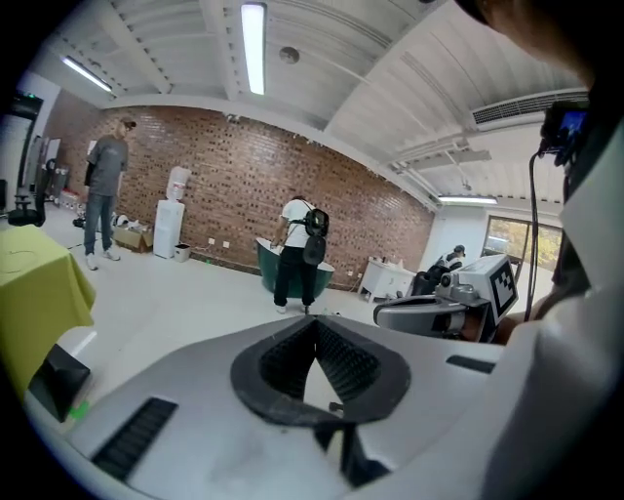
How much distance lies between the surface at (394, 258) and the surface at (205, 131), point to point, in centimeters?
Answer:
Approximately 449 cm.
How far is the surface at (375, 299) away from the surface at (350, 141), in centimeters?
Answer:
329 cm or so.
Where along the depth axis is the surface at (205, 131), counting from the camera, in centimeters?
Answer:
169 cm from the camera.
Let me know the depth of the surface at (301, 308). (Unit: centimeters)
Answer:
The surface at (301, 308) sits about 186 cm away.
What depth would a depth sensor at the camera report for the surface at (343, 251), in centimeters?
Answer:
Close to 278 cm.
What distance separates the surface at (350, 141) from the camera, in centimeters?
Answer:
The camera is 251 cm from the surface at (350, 141).
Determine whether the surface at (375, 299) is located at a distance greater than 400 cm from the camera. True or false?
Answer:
false
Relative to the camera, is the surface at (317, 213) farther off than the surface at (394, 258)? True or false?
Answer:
false
